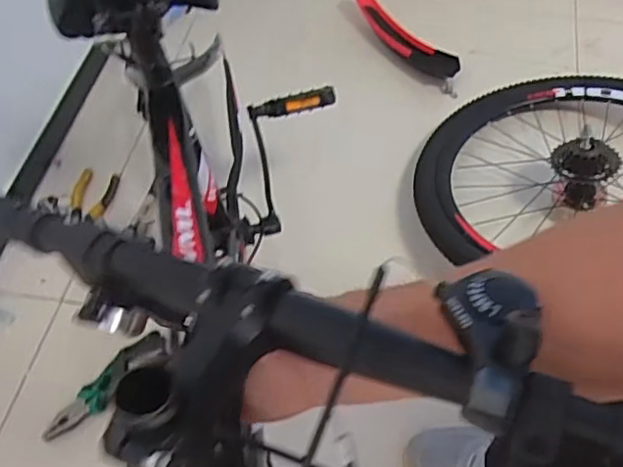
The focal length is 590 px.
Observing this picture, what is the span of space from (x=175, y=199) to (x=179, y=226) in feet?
0.129

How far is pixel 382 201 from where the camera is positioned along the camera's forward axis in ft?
2.918

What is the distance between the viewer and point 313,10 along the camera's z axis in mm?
1254

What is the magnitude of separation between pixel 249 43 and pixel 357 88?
10.36 inches

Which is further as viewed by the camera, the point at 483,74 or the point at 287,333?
the point at 483,74

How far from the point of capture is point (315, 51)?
121.6 centimetres

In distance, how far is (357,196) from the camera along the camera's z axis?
892mm

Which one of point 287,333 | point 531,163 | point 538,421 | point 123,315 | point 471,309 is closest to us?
point 538,421

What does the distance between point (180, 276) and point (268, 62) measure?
987 mm

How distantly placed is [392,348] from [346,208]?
61.8cm

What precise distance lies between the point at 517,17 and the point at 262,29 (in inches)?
21.48

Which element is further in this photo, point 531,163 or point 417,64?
point 417,64

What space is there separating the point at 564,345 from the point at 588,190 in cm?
68.8

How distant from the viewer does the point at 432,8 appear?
1.223 metres

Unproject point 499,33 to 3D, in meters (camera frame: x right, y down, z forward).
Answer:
(0.395, -0.415, 1.201)

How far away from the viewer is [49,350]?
2.931 feet

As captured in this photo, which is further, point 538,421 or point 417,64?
point 417,64

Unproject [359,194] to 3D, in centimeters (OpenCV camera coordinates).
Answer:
(7.7, -5.9, 89.6)

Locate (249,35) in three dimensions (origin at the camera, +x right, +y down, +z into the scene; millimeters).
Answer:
(-116, -403, 1259)

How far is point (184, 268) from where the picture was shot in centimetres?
33.6

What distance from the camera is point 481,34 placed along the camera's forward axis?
46.98 inches

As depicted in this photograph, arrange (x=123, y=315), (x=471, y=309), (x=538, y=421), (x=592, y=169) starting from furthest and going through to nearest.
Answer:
(x=592, y=169), (x=123, y=315), (x=471, y=309), (x=538, y=421)

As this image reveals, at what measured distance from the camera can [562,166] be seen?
0.873m
